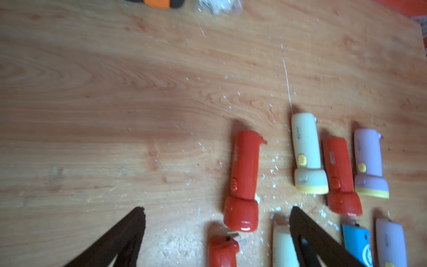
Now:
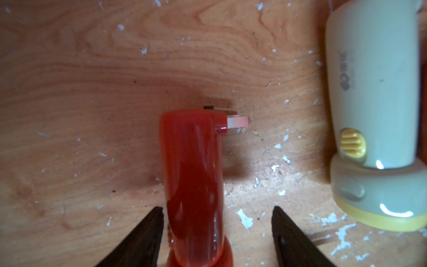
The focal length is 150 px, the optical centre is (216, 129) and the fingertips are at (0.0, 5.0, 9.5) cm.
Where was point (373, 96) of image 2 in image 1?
[307, 142]
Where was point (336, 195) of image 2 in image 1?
[297, 184]
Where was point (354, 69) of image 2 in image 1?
[301, 133]
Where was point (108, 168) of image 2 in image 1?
[200, 151]
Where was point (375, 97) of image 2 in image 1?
[308, 142]
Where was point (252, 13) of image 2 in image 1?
[268, 107]
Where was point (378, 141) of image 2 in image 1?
[310, 158]
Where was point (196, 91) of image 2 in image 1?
[245, 127]
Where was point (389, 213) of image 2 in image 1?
[315, 185]
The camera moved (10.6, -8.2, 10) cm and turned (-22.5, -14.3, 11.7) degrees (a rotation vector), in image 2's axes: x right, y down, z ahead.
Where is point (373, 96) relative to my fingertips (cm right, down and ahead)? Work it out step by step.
Same point in image 1: (307, 142)
Lens distortion: small, but non-square pixels can throw off triangulation
Depth: about 8.3 cm
Right of the camera = (x - centre x) * depth / focal length = (373 - 216) * 8.3 / 150 = 8.7 cm
Down from the camera = (y - centre y) * depth / focal length = (96 - 129) * 8.3 / 150 = -1.8 cm
From the fingertips = (right, down, depth) - fingertips = (8.7, -1.8, 8.3) - (0.0, 5.0, 9.5) = (8.7, -6.8, -1.2) cm
If I closed now, would that point be between the fingertips? no
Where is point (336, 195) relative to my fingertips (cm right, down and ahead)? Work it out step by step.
Same point in image 1: (297, 184)
Lens distortion: small
Without the rotation = (297, 184) rotated by (22.5, 14.3, -11.7) degrees = (354, 103)
Parallax in y = 103 - 195 = -92 px
Pixels from centre = 103 - 129 = -26 px
Depth = (focal length * move down - pixels from centre * move ahead) / parallax = (150 * (-8.2) - (-26) * 10) / (-92) = (-1230 - (-260)) / (-92) = -970 / (-92) = 10.5 cm
Right of the camera: about 8.4 cm
Down from the camera: about 4.4 cm
From the fingertips = (right, down, depth) - fingertips = (8.4, 4.4, 10.5) - (0.0, 5.0, 9.5) = (8.4, -0.6, 1.0) cm
If I closed now, would that point be between the fingertips? no
